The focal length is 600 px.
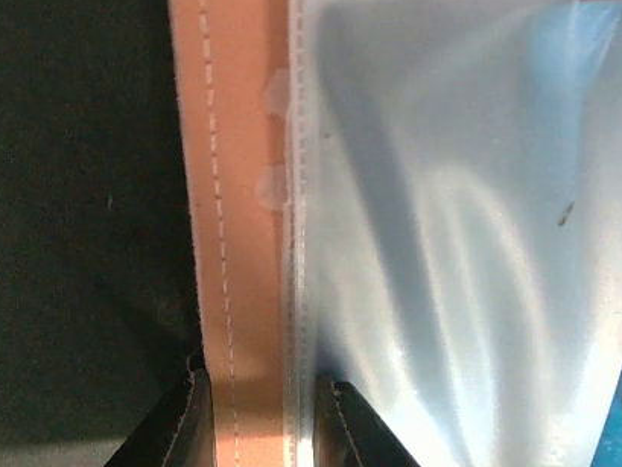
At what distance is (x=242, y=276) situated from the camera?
0.278ft

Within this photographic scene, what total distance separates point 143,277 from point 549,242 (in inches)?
2.37

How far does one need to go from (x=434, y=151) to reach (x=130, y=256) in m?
0.045

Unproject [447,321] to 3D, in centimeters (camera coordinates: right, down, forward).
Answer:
(2.1, 1.3, 9.3)

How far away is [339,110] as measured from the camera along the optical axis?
0.077 meters

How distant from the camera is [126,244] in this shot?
84mm

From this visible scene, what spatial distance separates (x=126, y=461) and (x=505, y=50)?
2.67 inches

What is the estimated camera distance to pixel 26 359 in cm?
8.7

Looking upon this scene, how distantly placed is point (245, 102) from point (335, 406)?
0.139ft

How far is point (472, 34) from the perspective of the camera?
0.252 ft

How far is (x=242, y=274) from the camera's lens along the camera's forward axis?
8.4cm

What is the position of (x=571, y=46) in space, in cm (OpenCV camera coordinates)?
(3.4, -2.5, 8.0)

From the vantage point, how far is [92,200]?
8.0 cm

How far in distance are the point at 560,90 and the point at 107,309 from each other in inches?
2.79

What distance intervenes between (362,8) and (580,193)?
0.139 feet

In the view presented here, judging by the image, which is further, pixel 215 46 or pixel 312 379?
pixel 312 379

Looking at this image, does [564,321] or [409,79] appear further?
[564,321]

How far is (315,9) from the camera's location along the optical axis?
72mm

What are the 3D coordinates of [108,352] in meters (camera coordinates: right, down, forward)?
(-0.031, 0.018, 0.090)

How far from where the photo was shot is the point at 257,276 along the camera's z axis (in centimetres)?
8.5

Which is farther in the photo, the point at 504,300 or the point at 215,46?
the point at 504,300
